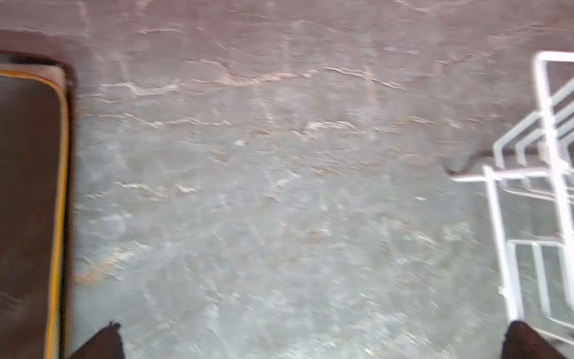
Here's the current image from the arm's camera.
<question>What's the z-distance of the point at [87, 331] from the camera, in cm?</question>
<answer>About 23.1cm.</answer>
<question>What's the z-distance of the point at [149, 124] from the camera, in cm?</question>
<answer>About 24.6cm.</answer>
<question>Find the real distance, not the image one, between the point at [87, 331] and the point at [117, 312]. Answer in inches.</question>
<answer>About 0.6in.</answer>
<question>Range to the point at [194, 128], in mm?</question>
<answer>About 252mm.</answer>
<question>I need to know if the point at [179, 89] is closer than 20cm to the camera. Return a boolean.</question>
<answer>False</answer>
